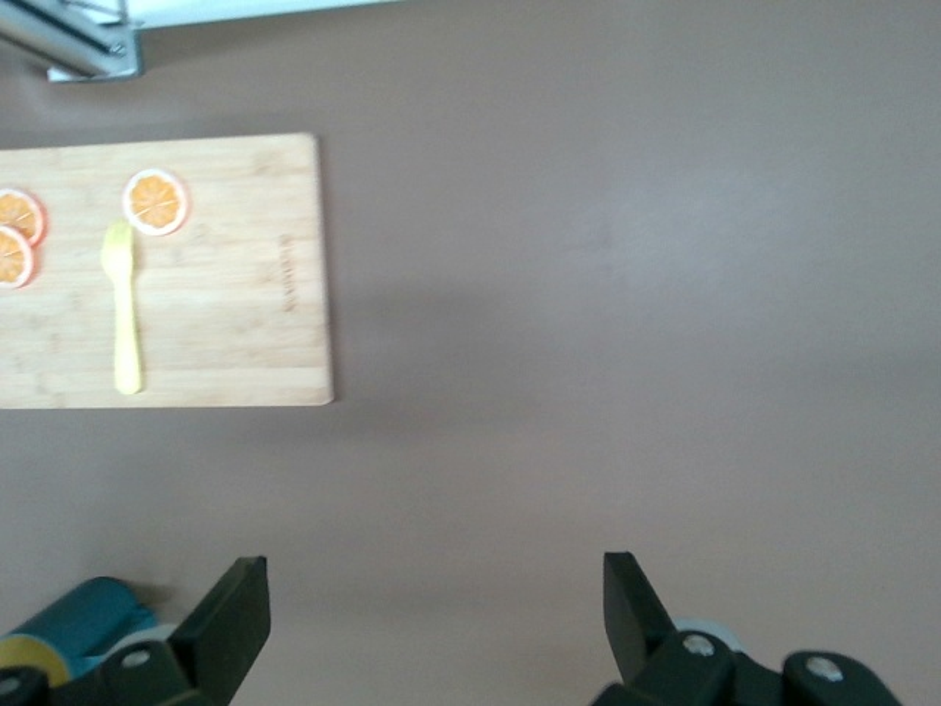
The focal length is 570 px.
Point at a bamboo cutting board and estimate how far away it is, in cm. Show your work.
Position in the image: (221, 294)
Edges: (161, 142), (167, 406)
Size in pixels = sqrt((167 - 161)^2 + (406 - 142)^2) = 264 px
Physical size: about 24.0 cm
Depth = focal length * physical size / size in pixels = 570 * 24.0 / 264 = 51.8 cm
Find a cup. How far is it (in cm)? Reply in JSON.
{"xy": [66, 630], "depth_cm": 49.9}
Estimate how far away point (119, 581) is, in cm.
57.9
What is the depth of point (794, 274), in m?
0.484
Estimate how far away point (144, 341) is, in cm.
52.5
